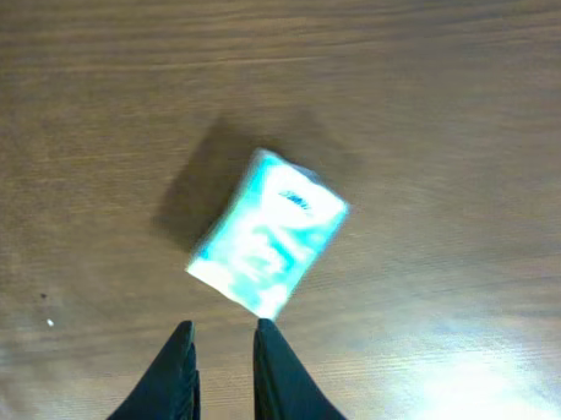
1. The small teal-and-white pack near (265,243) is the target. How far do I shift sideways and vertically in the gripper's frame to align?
right by 2 cm, down by 4 cm
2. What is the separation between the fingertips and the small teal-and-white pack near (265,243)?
11 cm
